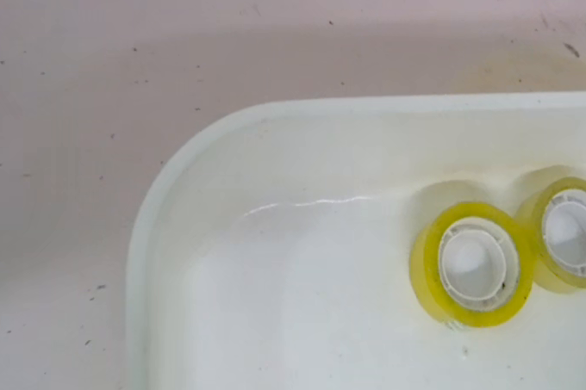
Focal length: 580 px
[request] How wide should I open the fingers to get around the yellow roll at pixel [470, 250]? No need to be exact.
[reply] ~5 cm.
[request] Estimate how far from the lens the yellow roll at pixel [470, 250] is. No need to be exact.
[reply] ~25 cm.
